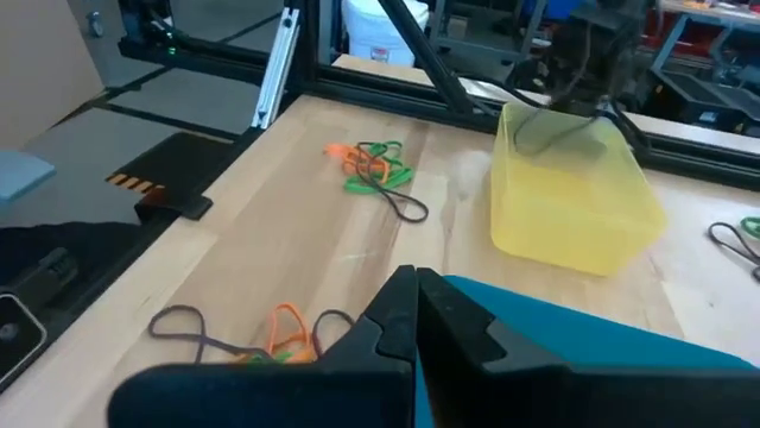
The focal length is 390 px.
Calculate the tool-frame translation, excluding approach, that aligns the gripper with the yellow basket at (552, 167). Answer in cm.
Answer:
Right: 19.1 cm, down: 5.0 cm.
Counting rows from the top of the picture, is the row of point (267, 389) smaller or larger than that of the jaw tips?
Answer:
Larger.
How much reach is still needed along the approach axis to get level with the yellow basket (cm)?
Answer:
35.2 cm.
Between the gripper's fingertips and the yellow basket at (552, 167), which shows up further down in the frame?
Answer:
The gripper's fingertips.
